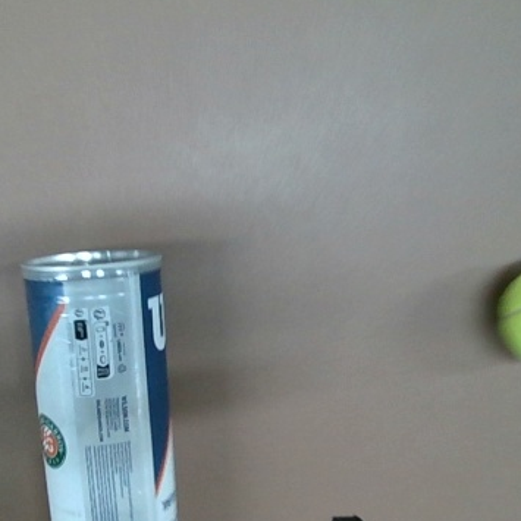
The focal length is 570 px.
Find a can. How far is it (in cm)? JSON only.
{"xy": [93, 300], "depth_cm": 27.7}
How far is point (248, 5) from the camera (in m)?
0.311
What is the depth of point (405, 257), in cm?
34.4
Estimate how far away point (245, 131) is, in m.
0.326
